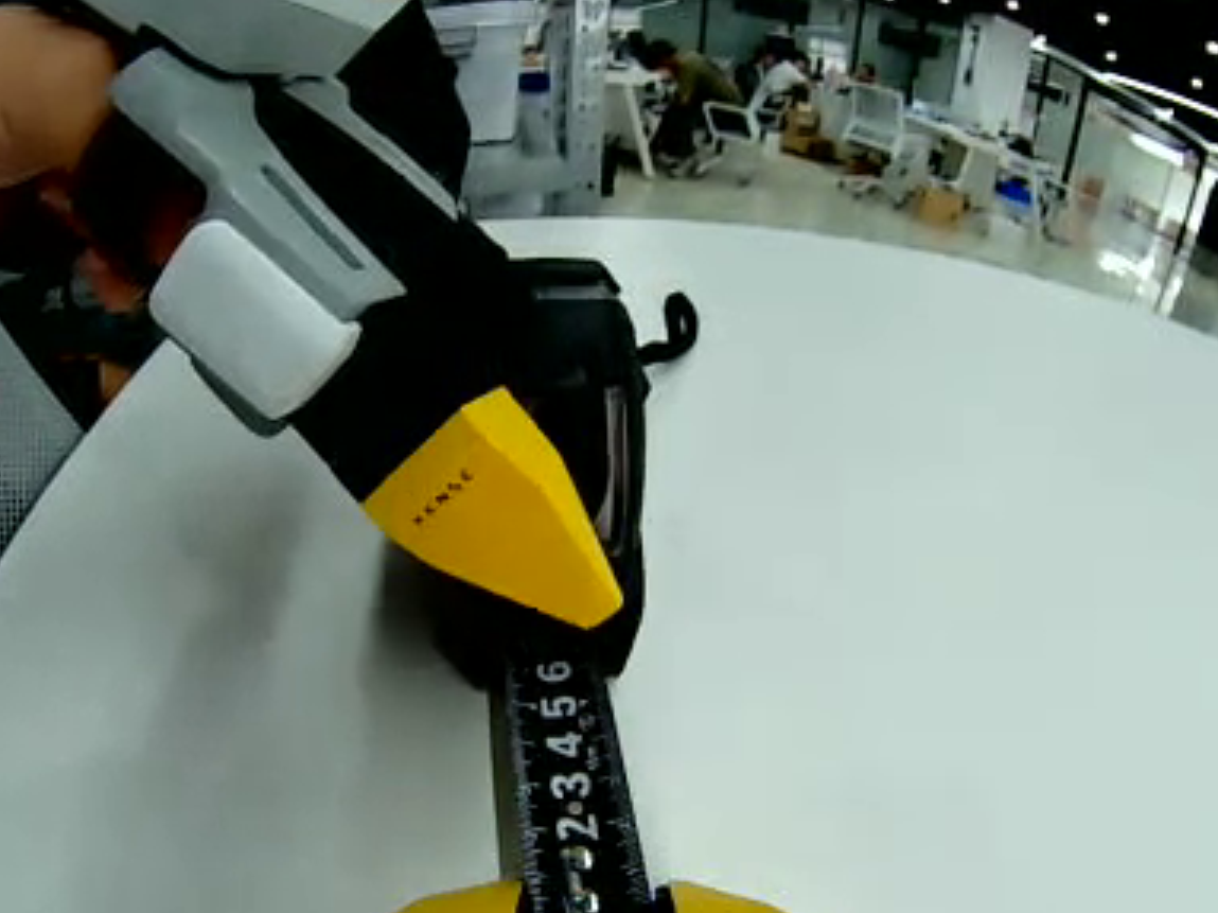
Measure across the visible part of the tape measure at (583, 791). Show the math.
Real size ≈ 2.2 cm
Edges: (515, 806), (624, 782)
Size in pixels = √((624 - 515)² + (806 - 782)²) = 112 px
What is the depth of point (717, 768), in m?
0.155
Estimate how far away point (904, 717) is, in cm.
16.6
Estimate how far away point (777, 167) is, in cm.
384.2
